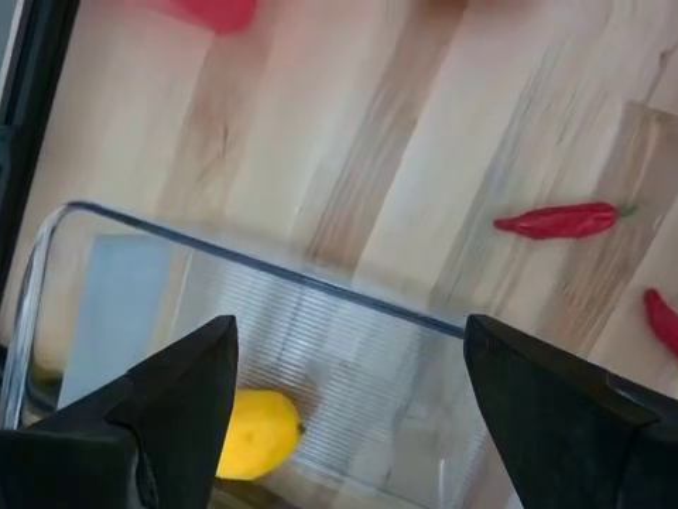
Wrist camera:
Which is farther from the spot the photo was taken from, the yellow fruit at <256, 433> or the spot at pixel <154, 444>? The yellow fruit at <256, 433>.
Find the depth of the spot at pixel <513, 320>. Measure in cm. About 25 cm.
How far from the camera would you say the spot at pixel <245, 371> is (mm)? About 282 mm.
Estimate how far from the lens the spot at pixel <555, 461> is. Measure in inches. About 3 in.
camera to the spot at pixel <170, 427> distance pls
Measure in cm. About 7 cm.
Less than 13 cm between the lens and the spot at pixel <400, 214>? No.
